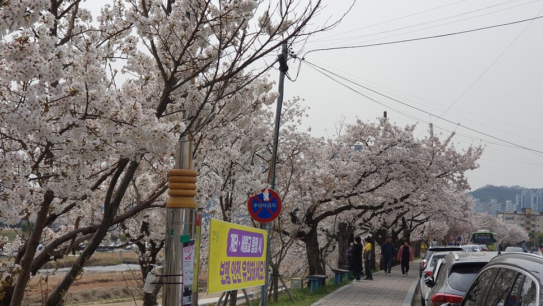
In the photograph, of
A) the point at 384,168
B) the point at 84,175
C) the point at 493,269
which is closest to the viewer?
the point at 493,269

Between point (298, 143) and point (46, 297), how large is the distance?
14.4 metres

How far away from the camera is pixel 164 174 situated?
9281 millimetres

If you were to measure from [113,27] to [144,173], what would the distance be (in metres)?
5.42

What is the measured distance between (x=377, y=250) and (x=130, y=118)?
156ft

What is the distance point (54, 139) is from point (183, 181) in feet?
6.11

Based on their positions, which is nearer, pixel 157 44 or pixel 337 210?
pixel 157 44

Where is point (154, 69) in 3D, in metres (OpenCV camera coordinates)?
(-1.79, -1.28, 8.23)

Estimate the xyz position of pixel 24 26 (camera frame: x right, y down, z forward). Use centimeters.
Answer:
(-192, -99, 420)

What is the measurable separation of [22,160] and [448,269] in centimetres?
651

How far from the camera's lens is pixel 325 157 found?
24266 millimetres

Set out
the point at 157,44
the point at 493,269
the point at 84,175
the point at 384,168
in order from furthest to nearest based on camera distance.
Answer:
the point at 384,168
the point at 157,44
the point at 84,175
the point at 493,269

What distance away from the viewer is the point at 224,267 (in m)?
7.84

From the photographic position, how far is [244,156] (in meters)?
14.2

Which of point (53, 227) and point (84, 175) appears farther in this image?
point (53, 227)

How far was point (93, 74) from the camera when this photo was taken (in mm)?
5062

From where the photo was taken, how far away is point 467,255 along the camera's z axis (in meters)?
8.77

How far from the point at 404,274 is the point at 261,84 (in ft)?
54.0

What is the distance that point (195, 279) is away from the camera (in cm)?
692

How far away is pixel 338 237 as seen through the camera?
31203 millimetres

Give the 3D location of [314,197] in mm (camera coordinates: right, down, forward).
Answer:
(1651, 1715, 20797)

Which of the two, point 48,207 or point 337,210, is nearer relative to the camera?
point 48,207

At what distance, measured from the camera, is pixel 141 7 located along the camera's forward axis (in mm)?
7742
